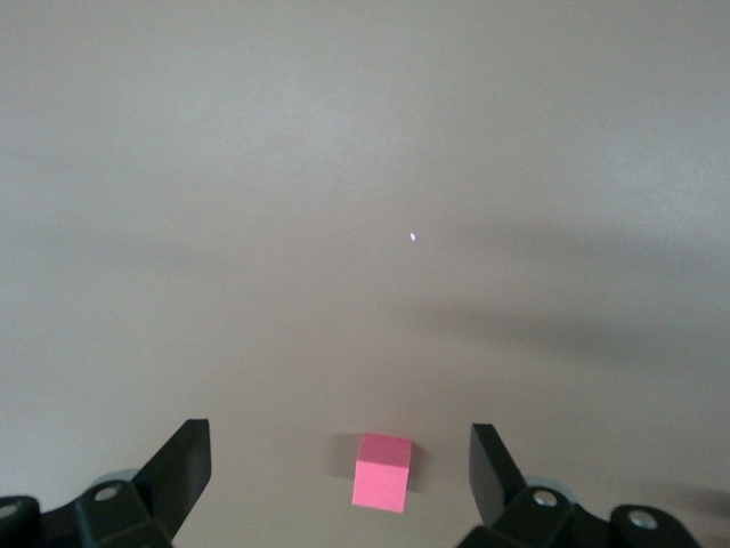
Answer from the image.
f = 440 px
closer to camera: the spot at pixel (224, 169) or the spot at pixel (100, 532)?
spot at pixel (100, 532)
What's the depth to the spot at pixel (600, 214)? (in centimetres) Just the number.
46.3
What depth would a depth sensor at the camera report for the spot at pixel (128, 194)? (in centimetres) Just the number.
52.1
